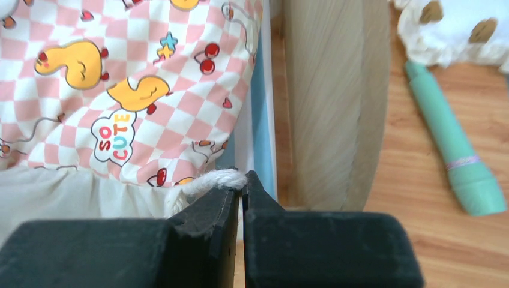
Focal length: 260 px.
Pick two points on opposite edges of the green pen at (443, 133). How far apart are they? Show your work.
Real size: about 22.4 cm
Edge pixels: (405, 69), (491, 214)
Size in pixels = sqrt((491 - 405)^2 + (214 - 69)^2) = 169 px
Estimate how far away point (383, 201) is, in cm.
33.8
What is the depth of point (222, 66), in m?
0.220
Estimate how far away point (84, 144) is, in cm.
20.8
